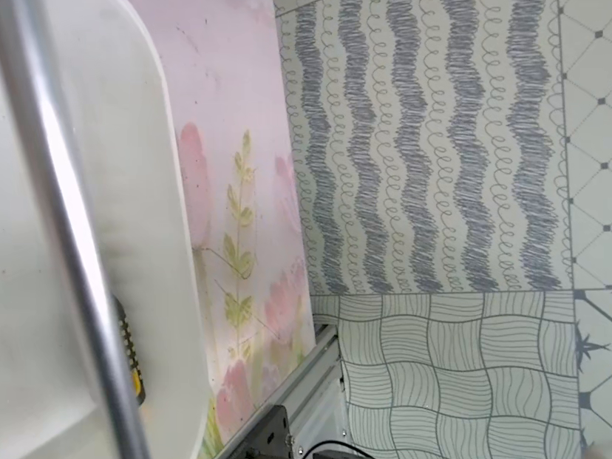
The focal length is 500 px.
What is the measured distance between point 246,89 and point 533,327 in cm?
41.4

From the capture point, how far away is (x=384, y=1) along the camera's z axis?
65.6 centimetres

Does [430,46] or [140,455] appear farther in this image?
[430,46]

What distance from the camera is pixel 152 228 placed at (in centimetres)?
28.0

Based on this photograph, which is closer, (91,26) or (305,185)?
(91,26)

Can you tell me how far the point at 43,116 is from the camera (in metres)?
0.05

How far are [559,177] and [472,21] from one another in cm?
18.2

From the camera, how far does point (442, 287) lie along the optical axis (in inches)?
26.85

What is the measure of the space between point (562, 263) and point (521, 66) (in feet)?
0.66

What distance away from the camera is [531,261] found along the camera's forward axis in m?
0.65

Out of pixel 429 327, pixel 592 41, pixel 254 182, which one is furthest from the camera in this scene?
pixel 429 327

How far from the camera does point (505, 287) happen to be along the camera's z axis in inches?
25.86

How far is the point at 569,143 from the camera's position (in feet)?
2.02

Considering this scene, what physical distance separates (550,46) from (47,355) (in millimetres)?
573

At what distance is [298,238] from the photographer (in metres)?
0.62

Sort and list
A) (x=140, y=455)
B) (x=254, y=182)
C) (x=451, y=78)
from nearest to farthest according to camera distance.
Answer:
(x=140, y=455)
(x=254, y=182)
(x=451, y=78)

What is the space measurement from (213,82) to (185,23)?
0.06 m

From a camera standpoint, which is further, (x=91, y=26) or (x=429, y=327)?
(x=429, y=327)

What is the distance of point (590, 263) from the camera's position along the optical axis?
0.63 metres

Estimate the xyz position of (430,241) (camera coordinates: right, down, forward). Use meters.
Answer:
(0.141, 0.017, 0.677)

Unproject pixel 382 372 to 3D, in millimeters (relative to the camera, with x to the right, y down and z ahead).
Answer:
(96, 186, 724)

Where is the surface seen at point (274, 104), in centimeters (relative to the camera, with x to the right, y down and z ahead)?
(-4.2, -13.1, 58.8)

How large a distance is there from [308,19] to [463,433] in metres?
0.54
